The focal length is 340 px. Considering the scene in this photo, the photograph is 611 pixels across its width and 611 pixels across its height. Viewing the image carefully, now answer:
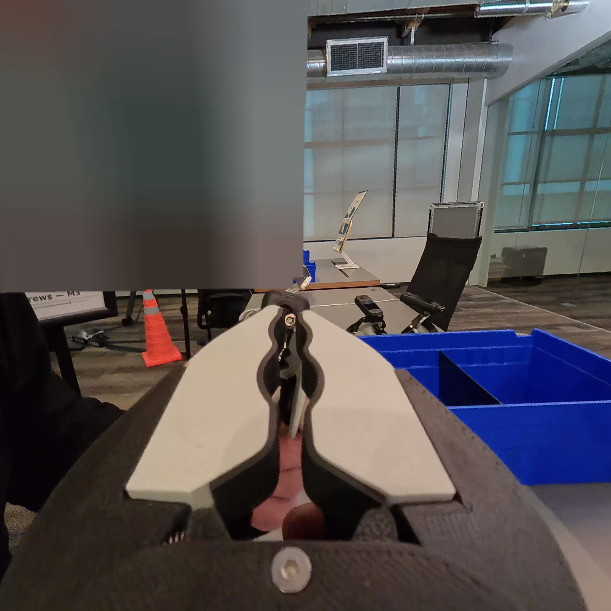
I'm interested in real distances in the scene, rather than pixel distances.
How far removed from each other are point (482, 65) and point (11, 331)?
5394 mm

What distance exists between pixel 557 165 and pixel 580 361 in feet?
19.627

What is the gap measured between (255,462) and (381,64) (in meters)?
4.944

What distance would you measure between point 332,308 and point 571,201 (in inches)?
211.70

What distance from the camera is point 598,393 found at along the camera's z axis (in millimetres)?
404

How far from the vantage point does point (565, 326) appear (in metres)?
3.263

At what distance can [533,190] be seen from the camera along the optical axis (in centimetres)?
518.2

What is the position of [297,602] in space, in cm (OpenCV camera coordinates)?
(-0.1, 4.1, 4.3)

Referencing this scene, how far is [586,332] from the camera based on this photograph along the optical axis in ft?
10.254

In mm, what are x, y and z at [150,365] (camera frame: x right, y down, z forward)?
(-1280, 513, 2668)

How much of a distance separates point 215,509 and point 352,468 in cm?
2.8

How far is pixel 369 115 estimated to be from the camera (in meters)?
5.040

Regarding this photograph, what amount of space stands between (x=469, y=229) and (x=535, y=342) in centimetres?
152.7

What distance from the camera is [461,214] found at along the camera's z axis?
74.04 inches

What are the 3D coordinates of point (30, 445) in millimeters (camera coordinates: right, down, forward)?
(-265, 136, 300)

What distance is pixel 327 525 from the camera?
137 mm

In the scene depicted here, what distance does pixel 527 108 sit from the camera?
16.199 ft

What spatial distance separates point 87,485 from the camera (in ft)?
0.197
